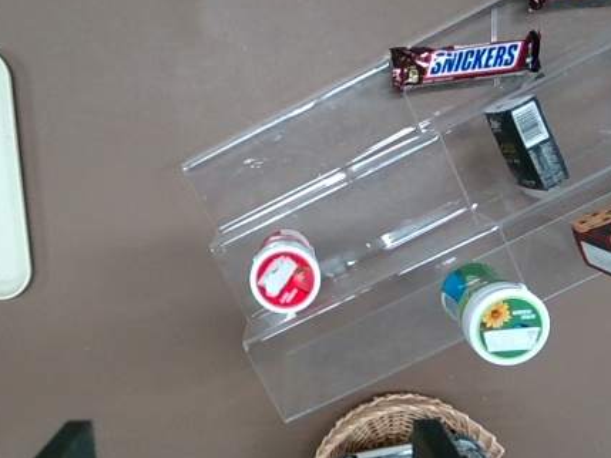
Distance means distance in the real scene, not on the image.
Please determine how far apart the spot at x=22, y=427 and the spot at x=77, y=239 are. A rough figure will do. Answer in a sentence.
The spot at x=22, y=427 and the spot at x=77, y=239 are 23 centimeters apart.
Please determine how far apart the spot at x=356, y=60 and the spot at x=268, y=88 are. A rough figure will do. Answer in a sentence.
The spot at x=356, y=60 and the spot at x=268, y=88 are 9 centimeters apart.
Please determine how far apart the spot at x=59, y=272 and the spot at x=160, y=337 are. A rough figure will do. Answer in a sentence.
The spot at x=59, y=272 and the spot at x=160, y=337 are 12 centimeters apart.
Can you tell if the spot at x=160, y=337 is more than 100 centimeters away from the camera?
No
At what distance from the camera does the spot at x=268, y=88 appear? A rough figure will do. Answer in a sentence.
The spot at x=268, y=88 appears at a camera distance of 55 centimeters.
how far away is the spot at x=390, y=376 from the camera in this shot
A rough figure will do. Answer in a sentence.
Along the camera's viewing axis, the spot at x=390, y=376 is 61 centimeters out.
